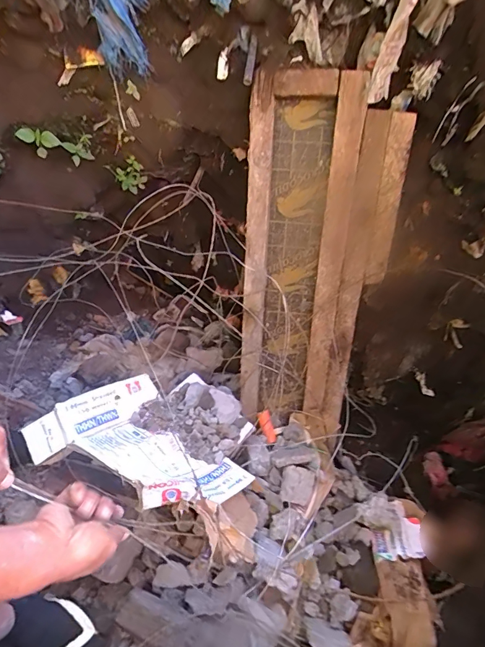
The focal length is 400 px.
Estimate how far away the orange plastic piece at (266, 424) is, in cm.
100.4
